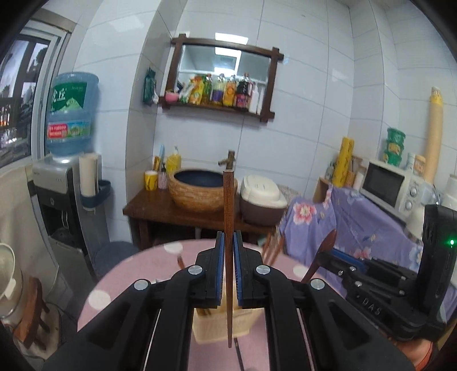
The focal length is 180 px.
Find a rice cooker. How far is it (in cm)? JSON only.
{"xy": [262, 202], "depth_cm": 78.5}
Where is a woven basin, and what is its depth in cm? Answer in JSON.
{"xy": [196, 189], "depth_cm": 80.4}
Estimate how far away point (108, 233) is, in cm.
89.7
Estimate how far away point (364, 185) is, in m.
0.905
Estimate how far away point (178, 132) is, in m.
1.116
